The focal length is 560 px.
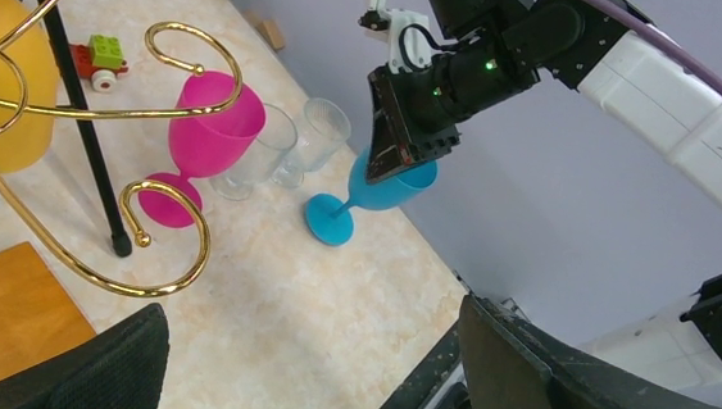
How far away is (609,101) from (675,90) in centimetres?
4.1

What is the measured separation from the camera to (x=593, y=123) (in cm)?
74.1

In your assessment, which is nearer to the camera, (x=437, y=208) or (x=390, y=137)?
(x=390, y=137)

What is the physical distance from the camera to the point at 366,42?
0.888m

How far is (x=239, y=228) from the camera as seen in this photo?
2.175ft

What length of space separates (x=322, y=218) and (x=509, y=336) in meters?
0.626

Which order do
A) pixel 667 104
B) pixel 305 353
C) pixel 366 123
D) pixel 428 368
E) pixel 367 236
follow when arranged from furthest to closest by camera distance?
pixel 366 123 > pixel 367 236 > pixel 428 368 > pixel 305 353 > pixel 667 104

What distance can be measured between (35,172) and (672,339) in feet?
1.974

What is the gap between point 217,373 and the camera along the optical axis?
0.544m

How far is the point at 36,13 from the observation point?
24.8cm

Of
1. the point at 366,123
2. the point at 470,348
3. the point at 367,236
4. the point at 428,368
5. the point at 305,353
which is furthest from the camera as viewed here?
the point at 366,123

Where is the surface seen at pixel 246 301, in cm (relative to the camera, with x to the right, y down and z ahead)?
(-12.9, 11.0, 61.2)

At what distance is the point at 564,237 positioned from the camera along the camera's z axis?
815 mm

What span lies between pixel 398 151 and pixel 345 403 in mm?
288

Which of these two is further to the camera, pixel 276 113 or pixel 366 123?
pixel 366 123

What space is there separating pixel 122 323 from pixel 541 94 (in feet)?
2.390

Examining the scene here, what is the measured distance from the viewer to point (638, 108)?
1.348ft

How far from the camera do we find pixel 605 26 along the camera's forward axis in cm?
40.7

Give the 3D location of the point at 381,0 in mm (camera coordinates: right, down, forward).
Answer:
(18, -191, 536)

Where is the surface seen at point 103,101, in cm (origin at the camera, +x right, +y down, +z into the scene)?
(-30.9, -12.3, 64.9)

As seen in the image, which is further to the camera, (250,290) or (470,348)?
(250,290)

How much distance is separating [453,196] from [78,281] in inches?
22.48

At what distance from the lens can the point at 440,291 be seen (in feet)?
2.666
